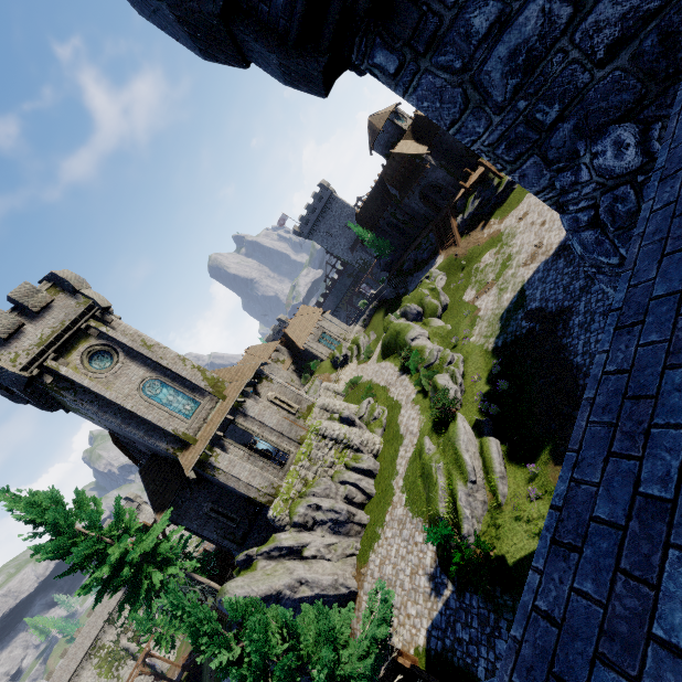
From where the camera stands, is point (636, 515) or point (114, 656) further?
point (114, 656)

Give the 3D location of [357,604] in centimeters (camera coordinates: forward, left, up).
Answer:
(1914, -88, -1425)

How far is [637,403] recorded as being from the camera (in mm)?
2102

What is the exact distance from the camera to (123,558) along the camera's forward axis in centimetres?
1871

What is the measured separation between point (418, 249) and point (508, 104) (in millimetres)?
43006

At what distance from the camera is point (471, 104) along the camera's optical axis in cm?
477

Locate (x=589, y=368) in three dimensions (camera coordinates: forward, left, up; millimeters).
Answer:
(16116, -11396, -1245)

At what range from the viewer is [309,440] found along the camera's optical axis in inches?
993

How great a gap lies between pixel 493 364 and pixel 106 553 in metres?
24.5

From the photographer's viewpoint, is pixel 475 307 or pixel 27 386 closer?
pixel 27 386

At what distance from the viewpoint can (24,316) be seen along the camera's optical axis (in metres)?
21.7

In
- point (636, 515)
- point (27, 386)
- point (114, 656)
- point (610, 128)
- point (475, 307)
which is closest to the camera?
point (636, 515)

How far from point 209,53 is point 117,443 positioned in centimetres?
2856

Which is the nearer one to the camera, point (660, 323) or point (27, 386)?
point (660, 323)

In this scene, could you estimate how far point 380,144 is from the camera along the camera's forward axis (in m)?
44.8

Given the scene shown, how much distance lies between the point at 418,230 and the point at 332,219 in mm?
24660

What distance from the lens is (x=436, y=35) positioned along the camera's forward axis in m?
4.37

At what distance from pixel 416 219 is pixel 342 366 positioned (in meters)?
24.1

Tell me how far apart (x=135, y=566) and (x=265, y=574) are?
763 centimetres

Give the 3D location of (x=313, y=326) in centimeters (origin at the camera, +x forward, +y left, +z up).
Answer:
(5029, 382, 209)

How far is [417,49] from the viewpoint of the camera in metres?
4.55

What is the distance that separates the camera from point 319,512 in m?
21.6

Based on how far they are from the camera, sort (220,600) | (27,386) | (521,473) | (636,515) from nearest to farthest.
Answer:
(636,515), (521,473), (220,600), (27,386)
